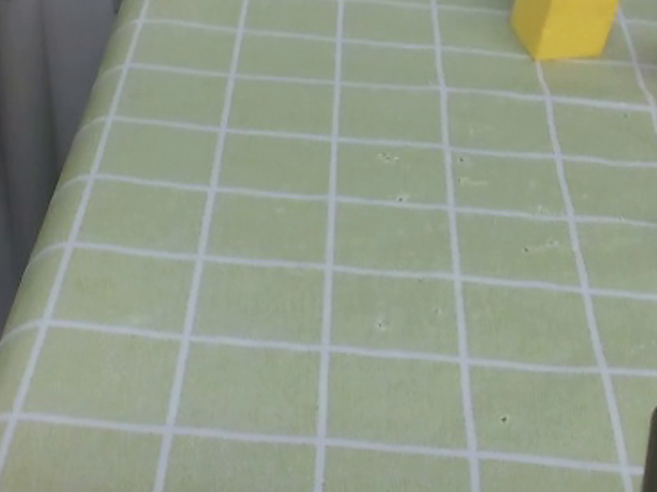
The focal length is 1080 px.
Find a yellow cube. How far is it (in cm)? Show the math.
Position in the image: (564, 8)
Edges: (514, 9), (616, 9)
Size in pixels = 616 − 514 = 102 px
Real size ≈ 5.1 cm
Distance = focal length × real size / size in pixels = 1080 × 5.1 / 102 = 54.0 cm
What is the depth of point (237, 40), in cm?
54.2
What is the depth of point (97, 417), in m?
0.36
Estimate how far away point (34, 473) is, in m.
0.34
